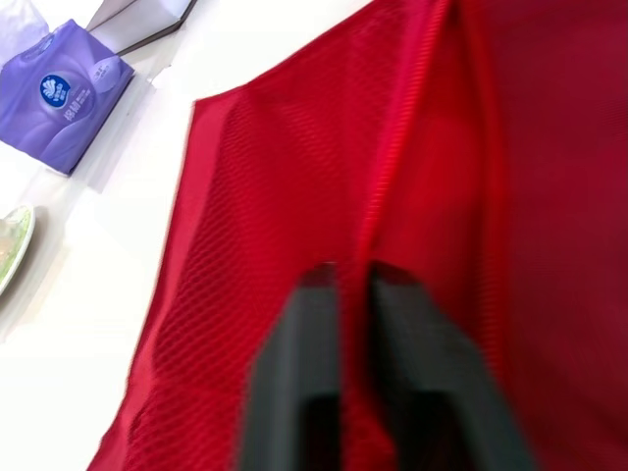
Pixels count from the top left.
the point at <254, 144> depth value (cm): 15.2
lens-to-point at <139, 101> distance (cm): 32.1
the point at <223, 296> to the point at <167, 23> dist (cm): 33.7
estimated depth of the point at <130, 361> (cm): 15.4
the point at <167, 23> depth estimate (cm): 35.2
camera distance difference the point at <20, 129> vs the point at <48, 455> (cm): 14.6
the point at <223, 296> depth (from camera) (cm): 11.8
